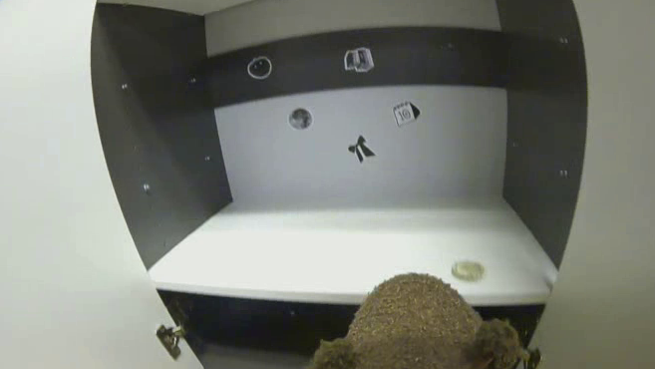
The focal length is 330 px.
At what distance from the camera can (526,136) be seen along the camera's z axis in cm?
37.2

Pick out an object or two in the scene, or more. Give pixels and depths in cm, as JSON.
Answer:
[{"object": "brown fuzzy shoe", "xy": [419, 352], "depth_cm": 10.6}, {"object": "small round disc", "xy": [468, 269], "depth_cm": 29.1}]

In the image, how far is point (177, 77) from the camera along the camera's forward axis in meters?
0.45

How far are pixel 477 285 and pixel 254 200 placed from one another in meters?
0.45

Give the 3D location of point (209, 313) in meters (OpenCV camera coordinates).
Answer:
(-0.197, 0.228, 0.454)

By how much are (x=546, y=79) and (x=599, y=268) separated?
0.792 ft

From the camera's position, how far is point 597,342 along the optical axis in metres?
0.14

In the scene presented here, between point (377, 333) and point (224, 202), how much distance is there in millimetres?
516

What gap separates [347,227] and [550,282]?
270 mm

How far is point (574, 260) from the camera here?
0.673ft

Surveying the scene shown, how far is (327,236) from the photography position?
409 mm

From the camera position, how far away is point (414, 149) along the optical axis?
20.44 inches

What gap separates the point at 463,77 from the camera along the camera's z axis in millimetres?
462

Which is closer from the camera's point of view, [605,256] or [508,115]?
[605,256]

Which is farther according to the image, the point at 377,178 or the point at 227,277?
the point at 377,178

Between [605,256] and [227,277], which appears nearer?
[605,256]

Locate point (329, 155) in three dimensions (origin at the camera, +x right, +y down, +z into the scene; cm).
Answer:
(0.3, -5.9, 55.5)

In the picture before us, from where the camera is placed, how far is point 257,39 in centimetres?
50.8
